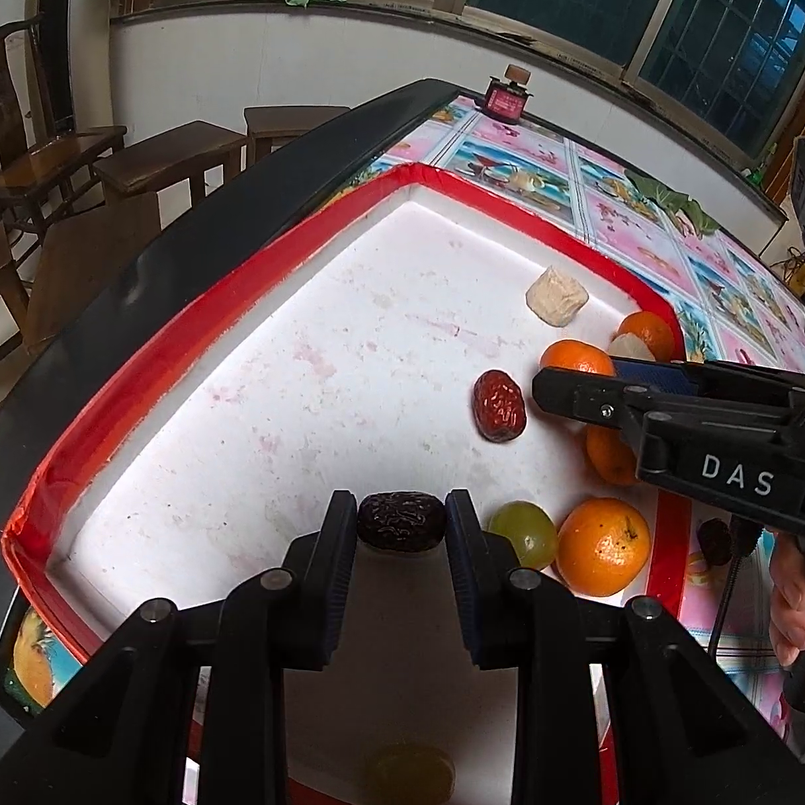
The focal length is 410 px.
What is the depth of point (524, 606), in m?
0.072
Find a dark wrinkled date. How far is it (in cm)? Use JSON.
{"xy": [391, 520], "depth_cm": 11.4}
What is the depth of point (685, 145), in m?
0.895
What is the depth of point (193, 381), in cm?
14.3
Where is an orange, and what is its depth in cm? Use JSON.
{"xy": [604, 541], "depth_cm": 11.6}
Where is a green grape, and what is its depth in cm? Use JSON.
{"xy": [524, 523], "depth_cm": 12.3}
